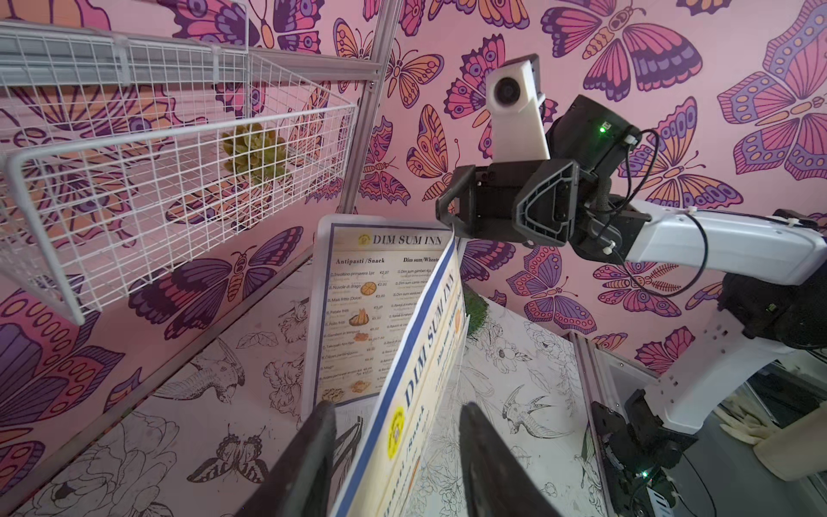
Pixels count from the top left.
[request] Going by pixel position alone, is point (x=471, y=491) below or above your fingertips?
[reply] Below
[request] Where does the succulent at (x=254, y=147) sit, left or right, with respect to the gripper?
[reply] Left
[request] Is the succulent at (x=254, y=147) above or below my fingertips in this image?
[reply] Above
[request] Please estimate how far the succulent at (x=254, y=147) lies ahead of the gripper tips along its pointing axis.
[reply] ~238 millimetres
